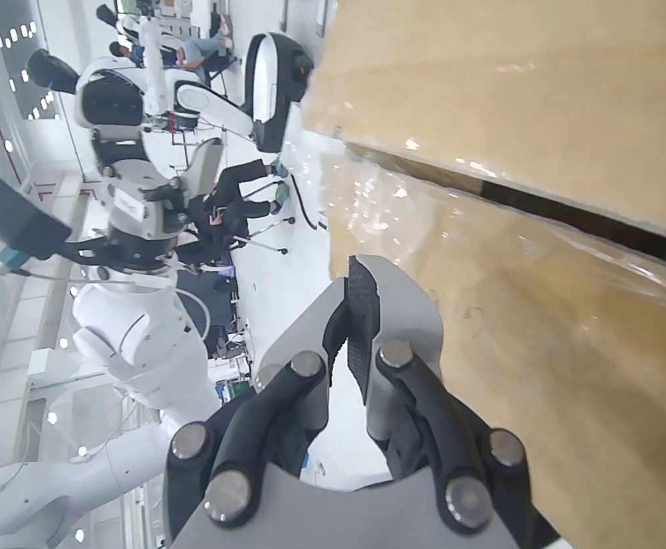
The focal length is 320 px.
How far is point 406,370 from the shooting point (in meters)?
0.080

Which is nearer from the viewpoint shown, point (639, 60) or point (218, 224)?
point (639, 60)

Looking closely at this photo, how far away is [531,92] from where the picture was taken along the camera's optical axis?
10.5 cm

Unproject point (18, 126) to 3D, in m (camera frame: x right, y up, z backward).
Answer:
(-5.588, 2.619, -5.559)

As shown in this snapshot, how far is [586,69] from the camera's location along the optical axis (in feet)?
0.289

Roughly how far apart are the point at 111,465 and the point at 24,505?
11.6 centimetres

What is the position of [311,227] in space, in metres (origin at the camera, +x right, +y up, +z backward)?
(-0.171, 0.342, -2.348)

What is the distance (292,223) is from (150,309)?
93.95 inches

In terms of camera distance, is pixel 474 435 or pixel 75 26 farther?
pixel 75 26

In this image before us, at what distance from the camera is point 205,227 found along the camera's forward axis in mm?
2410

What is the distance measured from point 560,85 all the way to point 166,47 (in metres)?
4.649

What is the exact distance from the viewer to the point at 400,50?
0.521ft

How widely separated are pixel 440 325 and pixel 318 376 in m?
0.040

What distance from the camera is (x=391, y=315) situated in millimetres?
96

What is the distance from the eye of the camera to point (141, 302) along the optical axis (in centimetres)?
33.7

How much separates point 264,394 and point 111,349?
35.6cm

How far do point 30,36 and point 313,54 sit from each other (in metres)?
6.005

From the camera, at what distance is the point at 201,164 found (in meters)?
0.264

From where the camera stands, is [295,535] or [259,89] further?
[259,89]

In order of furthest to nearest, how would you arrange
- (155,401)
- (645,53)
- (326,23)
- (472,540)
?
1. (326,23)
2. (155,401)
3. (645,53)
4. (472,540)

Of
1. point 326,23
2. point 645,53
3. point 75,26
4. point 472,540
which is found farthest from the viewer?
point 75,26

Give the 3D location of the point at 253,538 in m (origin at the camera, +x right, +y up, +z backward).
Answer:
(-0.014, -0.045, -0.053)

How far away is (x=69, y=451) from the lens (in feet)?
16.870
